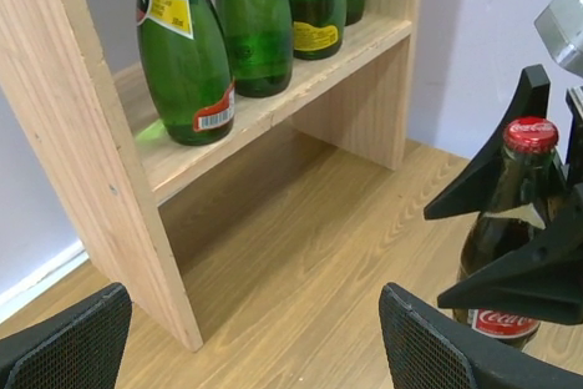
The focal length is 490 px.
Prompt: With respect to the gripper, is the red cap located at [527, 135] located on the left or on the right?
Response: right

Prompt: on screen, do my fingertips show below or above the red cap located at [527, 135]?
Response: below

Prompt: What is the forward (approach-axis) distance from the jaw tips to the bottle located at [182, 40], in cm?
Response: about 24.6 cm

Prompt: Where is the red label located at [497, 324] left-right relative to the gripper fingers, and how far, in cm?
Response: right by 16.3 cm

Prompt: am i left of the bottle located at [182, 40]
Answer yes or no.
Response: no

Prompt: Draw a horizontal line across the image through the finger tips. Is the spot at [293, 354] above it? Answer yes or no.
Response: no

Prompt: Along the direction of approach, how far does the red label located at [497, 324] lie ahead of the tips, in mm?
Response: about 87 mm

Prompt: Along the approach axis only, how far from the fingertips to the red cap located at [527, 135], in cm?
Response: about 13.5 cm

